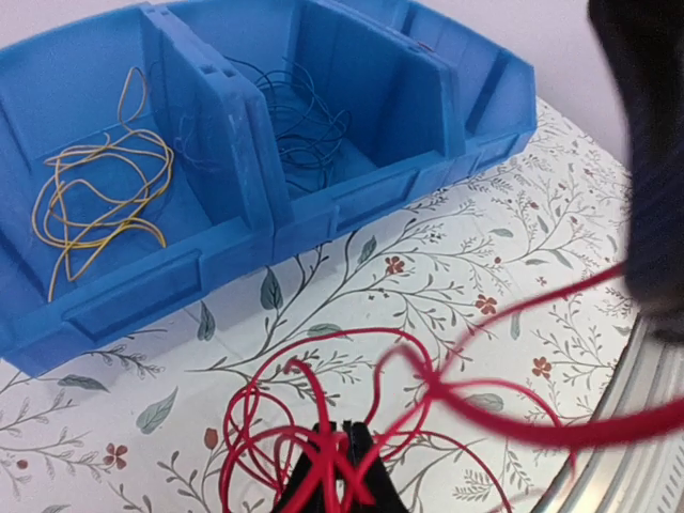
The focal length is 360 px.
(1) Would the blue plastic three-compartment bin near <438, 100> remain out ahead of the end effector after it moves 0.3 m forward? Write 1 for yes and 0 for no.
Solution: 0
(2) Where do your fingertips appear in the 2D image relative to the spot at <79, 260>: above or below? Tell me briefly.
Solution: In the 2D image, the fingertips are below the spot at <79, 260>.
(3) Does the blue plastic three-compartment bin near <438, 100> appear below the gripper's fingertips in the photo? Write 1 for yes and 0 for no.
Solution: 0.
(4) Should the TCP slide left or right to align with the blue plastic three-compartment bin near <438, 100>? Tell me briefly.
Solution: It's right for the blue plastic three-compartment bin near <438, 100>.
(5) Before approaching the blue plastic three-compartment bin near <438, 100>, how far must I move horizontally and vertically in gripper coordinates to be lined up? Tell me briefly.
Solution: You'd move 0.068 m right and 0.082 m up.
